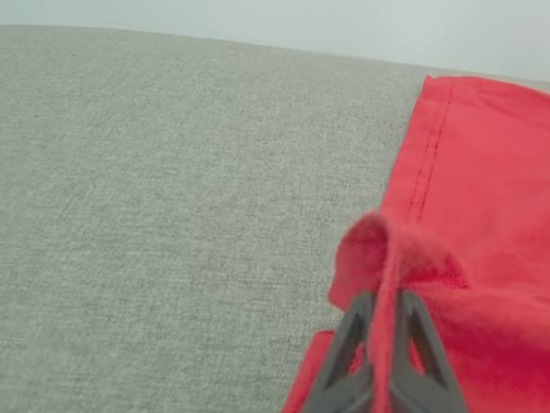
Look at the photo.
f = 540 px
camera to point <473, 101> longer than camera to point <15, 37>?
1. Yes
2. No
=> 2
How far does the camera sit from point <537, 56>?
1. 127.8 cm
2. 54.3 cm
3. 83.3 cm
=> 2
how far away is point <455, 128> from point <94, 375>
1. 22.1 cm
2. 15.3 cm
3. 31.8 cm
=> 1
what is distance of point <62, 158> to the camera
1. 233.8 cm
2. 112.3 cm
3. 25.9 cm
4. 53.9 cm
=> 3
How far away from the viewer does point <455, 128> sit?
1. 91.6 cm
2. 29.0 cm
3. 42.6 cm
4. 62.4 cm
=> 2
